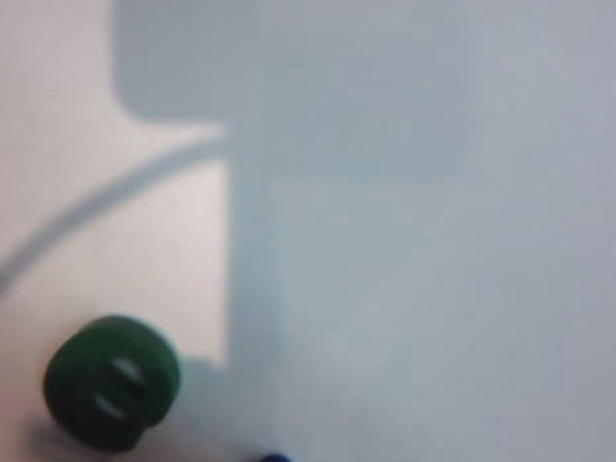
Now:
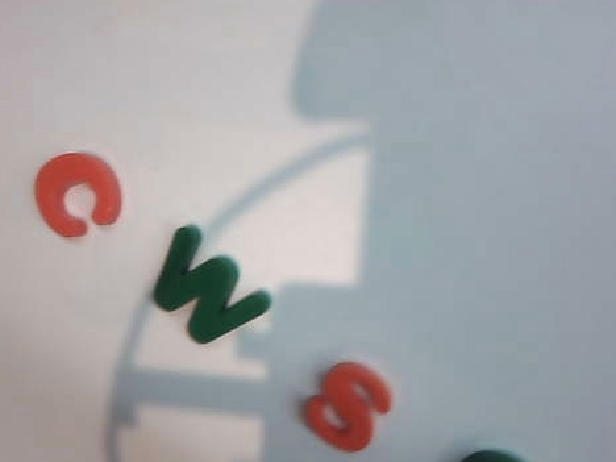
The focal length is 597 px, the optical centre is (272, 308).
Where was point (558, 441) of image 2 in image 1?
[216, 318]
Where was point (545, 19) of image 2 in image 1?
out of view
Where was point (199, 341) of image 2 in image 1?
out of view
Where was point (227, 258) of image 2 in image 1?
out of view
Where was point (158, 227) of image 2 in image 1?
out of view
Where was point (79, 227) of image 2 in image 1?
out of view
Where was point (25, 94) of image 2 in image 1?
out of view
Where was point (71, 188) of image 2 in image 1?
out of view
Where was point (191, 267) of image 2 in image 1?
out of view
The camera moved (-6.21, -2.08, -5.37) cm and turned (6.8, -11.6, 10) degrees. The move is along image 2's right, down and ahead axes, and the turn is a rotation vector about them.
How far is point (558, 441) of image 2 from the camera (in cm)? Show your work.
Match in image 1: (216, 318)
Lens distortion: small
Corrected for the turn = (216, 318) rotated by (-6.8, 11.6, -10) degrees = (346, 388)
Disparity in x = 346 - 558 = -212 px
Pixels from centre = 346 - 272 = 74 px
Depth = (focal length * move right - pixels from centre * move ahead) / disparity = (597 * (-6.21) - 74 * (-5.37)) / (-212) = (-3707.37 - (-397.38)) / (-212) = -3309.99 / (-212) = 15.6 cm
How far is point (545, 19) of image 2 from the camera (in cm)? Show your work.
Match in image 1: out of view, so can't triangulate
Depth by eye: about 13.9 cm
